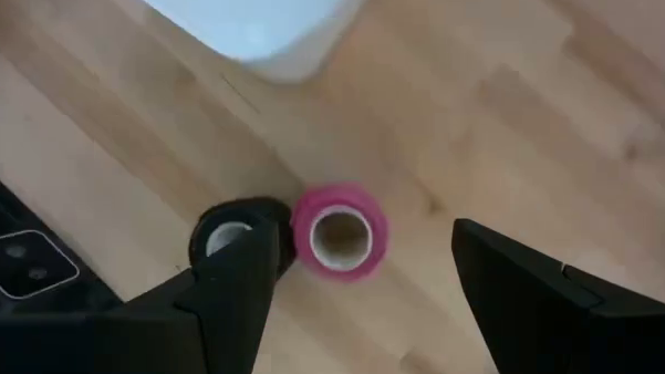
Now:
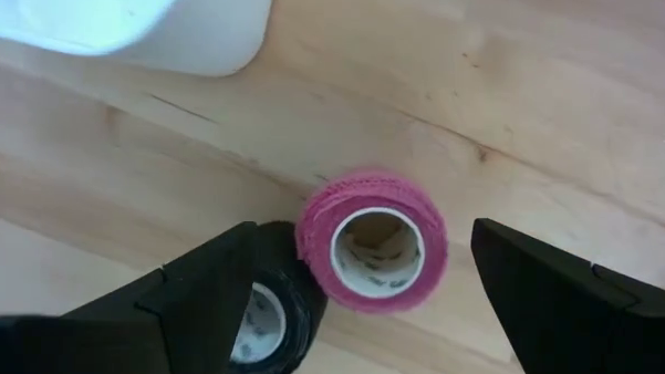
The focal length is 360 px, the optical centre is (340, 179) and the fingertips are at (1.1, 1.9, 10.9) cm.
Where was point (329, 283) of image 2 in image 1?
[303, 249]
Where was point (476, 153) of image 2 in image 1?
[429, 205]
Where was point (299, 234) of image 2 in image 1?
[294, 209]
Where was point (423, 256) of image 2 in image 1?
[369, 251]
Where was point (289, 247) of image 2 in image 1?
[281, 218]
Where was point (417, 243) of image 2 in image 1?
[368, 244]
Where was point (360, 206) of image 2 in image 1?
[340, 206]
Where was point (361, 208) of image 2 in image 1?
[340, 208]
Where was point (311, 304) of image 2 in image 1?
[284, 250]
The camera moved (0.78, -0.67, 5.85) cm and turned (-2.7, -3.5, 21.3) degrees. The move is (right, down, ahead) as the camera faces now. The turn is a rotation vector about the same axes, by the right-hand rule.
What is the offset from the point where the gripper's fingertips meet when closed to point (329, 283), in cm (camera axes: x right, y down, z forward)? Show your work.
Same point in image 1: (303, 249)
Lens distortion: small
Without the rotation = (303, 249) rotated by (2.7, 3.5, -21.3) degrees = (349, 236)
Parallax in y = 236 - 283 = -47 px
Pixels from centre = 236 - 179 = 57 px
Depth = (focal length * move down - pixels from centre * move ahead) / parallax = (360 * (-0.67) - 57 * 5.85) / (-47) = (-241.2 - 333.45) / (-47) = -574.65 / (-47) = 12.2 cm
Right of the camera = (x - centre x) * depth / focal length = (329 - 340) * 12.2 / 360 = -0.4 cm
Down from the camera = (y - centre y) * depth / focal length = (283 - 179) * 12.2 / 360 = 3.5 cm
Offset = (right, down, depth) - fingertips = (-0.4, 3.5, 12.2) - (1.1, 1.9, 10.9) = (-1.5, 1.6, 1.3) cm
Is that point where the fingertips would close? no
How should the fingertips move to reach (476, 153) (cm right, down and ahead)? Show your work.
Same point in image 1: (429, 205)
Lens distortion: small
Without the rotation = (429, 205) rotated by (2.7, 3.5, -21.3) degrees = (453, 150)
Parallax in x = 453 - 476 = -23 px
Pixels from centre = 453 - 340 = 113 px
Depth = (focal length * move right - pixels from centre * move ahead) / parallax = (360 * 0.78 - 113 * 5.85) / (-23) = (280.8 - 661.05) / (-23) = -380.25 / (-23) = 16.5 cm
Right of the camera = (x - centre x) * depth / focal length = (476 - 340) * 16.5 / 360 = 6.2 cm
Down from the camera = (y - centre y) * depth / focal length = (153 - 179) * 16.5 / 360 = -1.2 cm
Offset = (right, down, depth) - fingertips = (6.2, -1.2, 16.5) - (1.1, 1.9, 10.9) = (5.1, -3.1, 5.6) cm
Is that point where the fingertips would close? no
